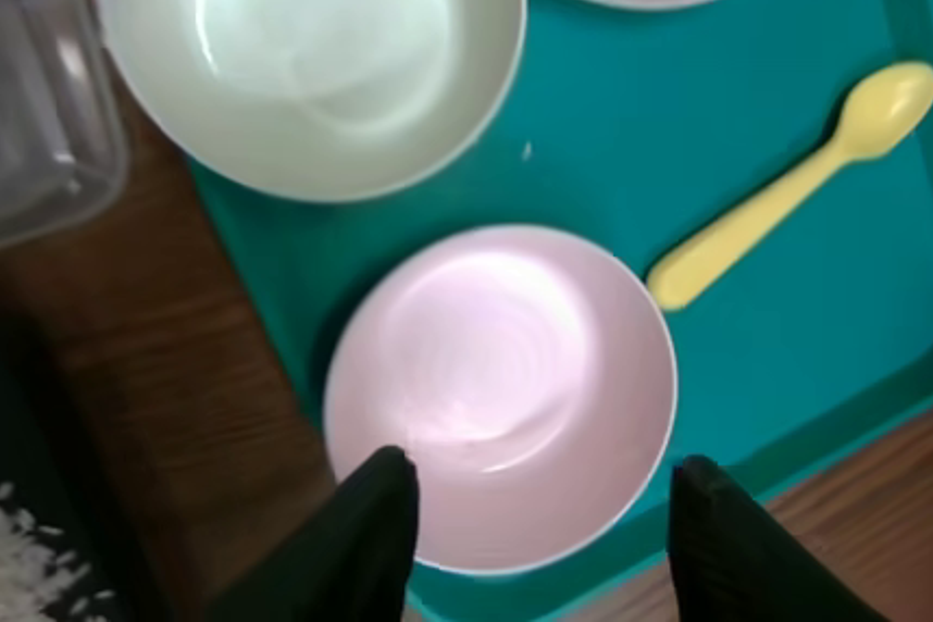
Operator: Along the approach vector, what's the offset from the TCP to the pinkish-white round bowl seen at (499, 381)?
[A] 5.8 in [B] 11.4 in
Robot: [A]
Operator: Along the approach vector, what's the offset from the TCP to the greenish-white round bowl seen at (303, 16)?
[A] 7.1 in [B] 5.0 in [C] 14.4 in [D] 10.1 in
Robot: [A]
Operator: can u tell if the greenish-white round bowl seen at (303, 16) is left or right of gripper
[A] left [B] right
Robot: [A]
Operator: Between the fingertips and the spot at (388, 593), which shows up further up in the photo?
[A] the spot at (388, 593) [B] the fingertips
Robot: [B]
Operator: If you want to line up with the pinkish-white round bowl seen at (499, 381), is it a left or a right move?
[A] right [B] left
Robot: [B]
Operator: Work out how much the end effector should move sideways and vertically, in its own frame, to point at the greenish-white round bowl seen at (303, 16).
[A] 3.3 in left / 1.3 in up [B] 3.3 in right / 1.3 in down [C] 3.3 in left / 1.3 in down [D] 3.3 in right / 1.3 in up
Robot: [A]
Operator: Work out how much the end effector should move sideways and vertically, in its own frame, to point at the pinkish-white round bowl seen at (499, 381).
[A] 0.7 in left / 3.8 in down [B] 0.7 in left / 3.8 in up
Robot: [A]
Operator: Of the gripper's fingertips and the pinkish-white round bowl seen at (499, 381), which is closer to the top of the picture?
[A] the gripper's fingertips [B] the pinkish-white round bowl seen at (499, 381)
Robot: [B]
